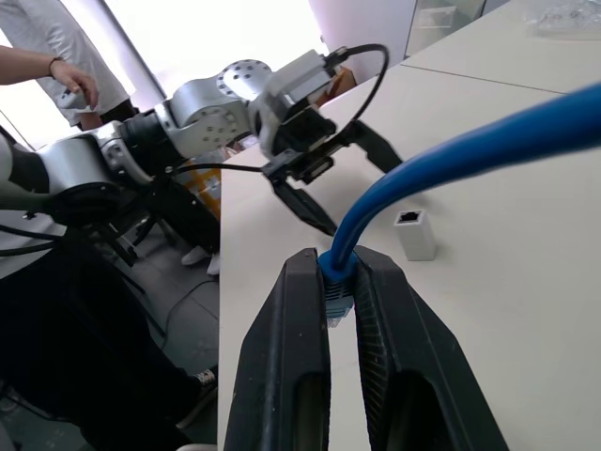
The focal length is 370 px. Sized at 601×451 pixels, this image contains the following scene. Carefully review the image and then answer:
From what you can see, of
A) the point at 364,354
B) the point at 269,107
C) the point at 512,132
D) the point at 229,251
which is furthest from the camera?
the point at 229,251

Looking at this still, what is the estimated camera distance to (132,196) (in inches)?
14.36

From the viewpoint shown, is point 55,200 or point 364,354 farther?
point 55,200

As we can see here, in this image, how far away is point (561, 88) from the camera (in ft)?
1.26

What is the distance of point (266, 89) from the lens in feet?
0.92

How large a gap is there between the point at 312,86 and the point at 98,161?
0.21 metres

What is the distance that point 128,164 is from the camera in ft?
1.13

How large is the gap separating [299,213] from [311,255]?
22.8cm

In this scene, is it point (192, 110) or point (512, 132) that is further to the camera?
point (192, 110)

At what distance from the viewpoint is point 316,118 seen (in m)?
0.29

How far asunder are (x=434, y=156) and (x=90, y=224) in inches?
14.97

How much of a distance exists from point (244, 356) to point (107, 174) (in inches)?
13.09

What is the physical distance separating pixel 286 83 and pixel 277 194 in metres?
0.10

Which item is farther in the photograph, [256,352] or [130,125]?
[130,125]

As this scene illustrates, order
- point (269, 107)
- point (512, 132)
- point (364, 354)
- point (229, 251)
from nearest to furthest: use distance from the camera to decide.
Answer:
1. point (512, 132)
2. point (364, 354)
3. point (269, 107)
4. point (229, 251)

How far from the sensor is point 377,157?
32.8 centimetres

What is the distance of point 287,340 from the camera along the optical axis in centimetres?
6.2

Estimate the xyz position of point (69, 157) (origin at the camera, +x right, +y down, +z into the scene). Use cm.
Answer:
(-19.9, -6.0, 32.6)

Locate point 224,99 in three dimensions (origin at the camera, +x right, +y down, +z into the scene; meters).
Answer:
(-0.063, -0.114, 0.334)

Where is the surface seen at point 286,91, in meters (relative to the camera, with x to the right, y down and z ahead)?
(-0.006, -0.095, 0.263)

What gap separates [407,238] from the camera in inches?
10.68

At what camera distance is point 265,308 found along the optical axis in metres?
0.07
